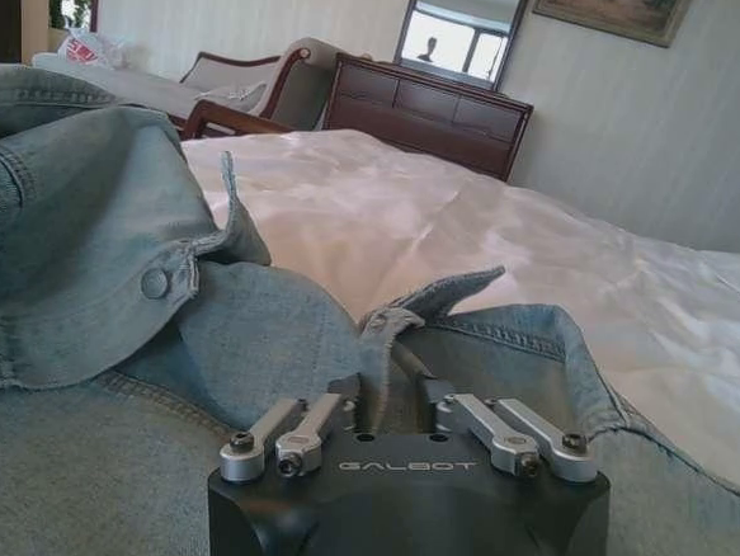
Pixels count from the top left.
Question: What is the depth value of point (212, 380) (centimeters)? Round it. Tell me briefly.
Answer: From where the picture was taken, point (212, 380) is about 28 centimeters away.

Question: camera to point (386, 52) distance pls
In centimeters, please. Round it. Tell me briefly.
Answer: In this image, the depth of point (386, 52) is roughly 327 centimeters.

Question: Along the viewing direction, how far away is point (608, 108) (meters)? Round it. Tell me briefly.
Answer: The z-distance from the camera to point (608, 108) is 3.03 meters.

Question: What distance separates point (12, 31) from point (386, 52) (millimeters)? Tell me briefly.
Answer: Going straight from point (12, 31) to point (386, 52) covers 3137 millimeters.

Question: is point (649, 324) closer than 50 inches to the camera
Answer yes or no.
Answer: yes

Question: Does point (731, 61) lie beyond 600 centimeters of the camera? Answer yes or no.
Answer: no

